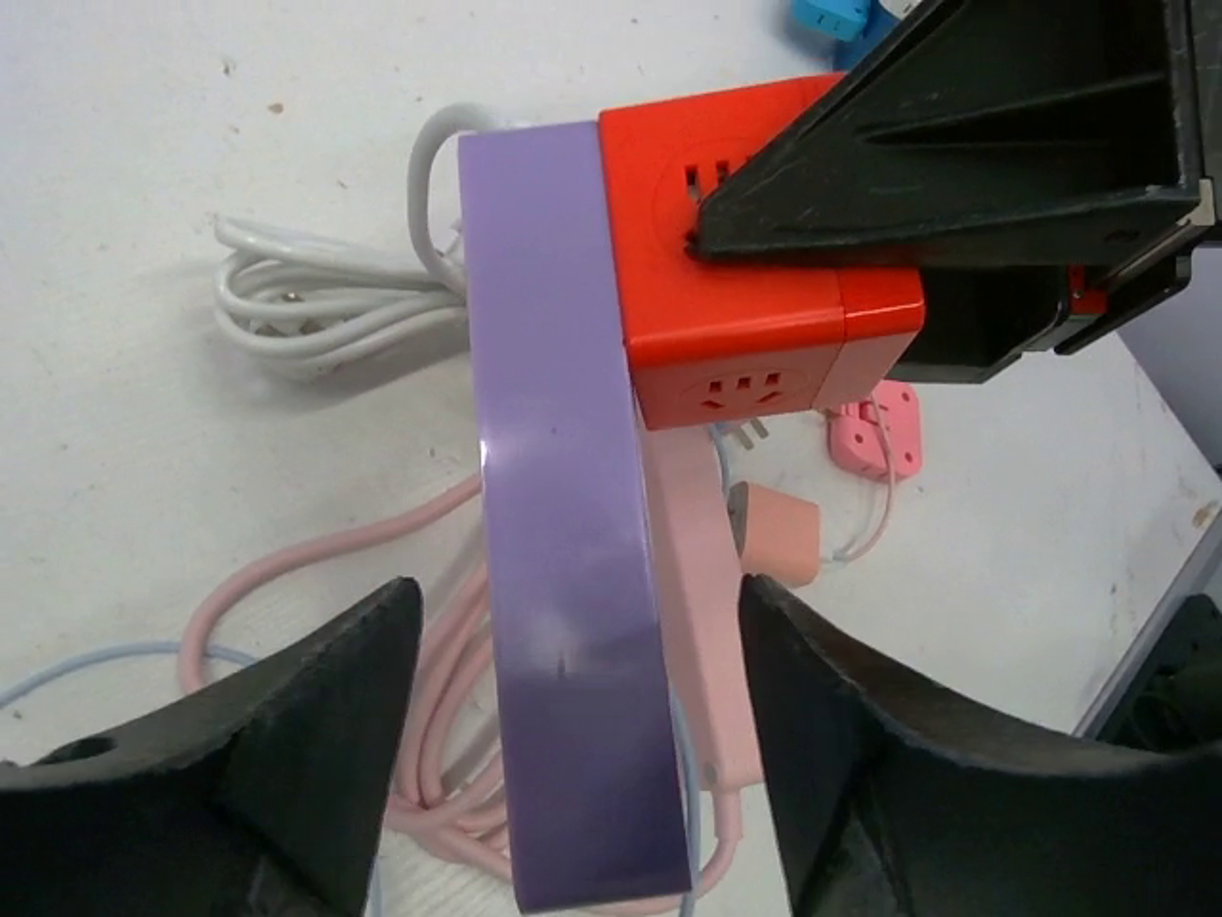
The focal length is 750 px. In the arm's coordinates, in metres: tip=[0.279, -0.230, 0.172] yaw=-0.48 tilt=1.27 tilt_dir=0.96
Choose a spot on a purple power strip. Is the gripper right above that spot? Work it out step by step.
Purple power strip: pixel (587, 740)
Going straight down, the gripper lands at: (582, 587)
Gap right in the image: about -0.002 m
Gap up in the image: about -0.029 m
Image right, in the arm's axes = (cos(yaw), sin(yaw)) = (cos(-0.48), sin(-0.48)) = (0.887, -0.462)
Image up, in the arm's axes = (-sin(yaw), cos(yaw)) = (0.462, 0.887)
Move = gap right * image right + gap up * image up = -0.002 * (0.887, -0.462) + (-0.029) * (0.462, 0.887) = (-0.015, -0.025) m
New position = tip + move = (0.279, -0.230) + (-0.015, -0.025) = (0.264, -0.255) m
Distance to move = sqrt((-0.015)^2 + (-0.025)^2) = 0.029 m
Lined up (within 0.02 m)? 0.029 >= 0.02, so no
